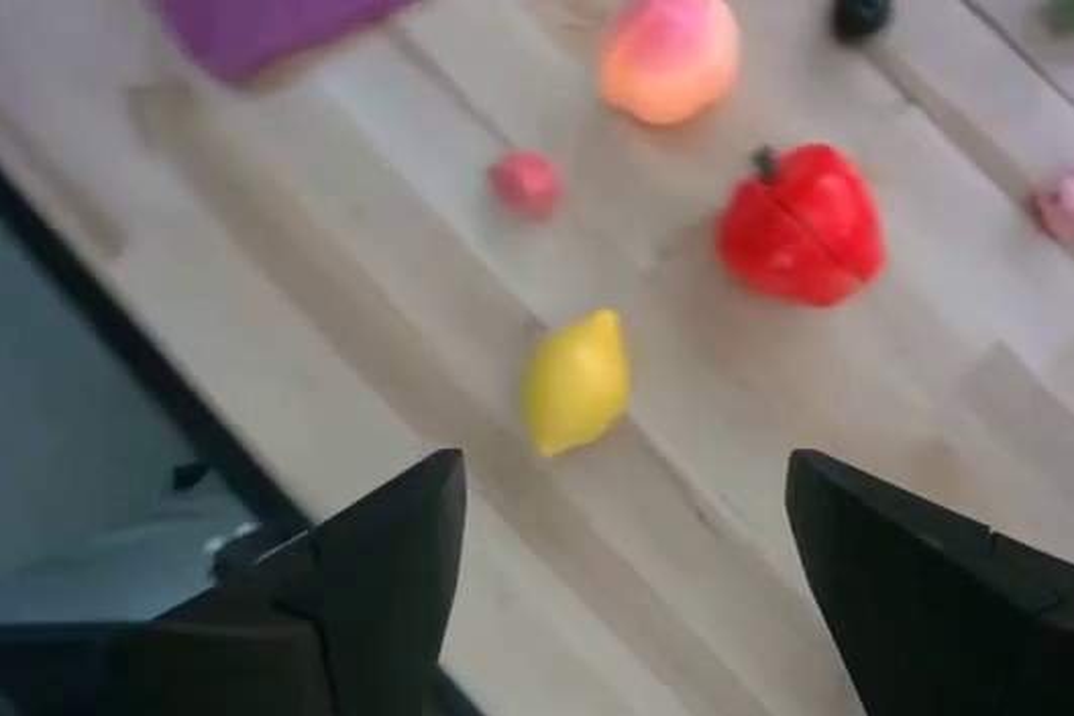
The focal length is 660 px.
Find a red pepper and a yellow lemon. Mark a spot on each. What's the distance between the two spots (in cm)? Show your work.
Red pepper: at (801, 221), depth: about 23.8 cm
Yellow lemon: at (575, 382), depth: about 25.8 cm
Offset in the image plane: about 10.0 cm
Depth offset = 25.8 - 23.8 = 2.0 cm
Straight-line distance = sqrt(offset in the image plane^2 + depth offset^2) = sqrt(10.0^2 + 2.0^2) = 10.2 cm
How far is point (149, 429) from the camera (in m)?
0.320
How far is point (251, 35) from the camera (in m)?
0.299
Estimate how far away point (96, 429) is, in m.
0.325
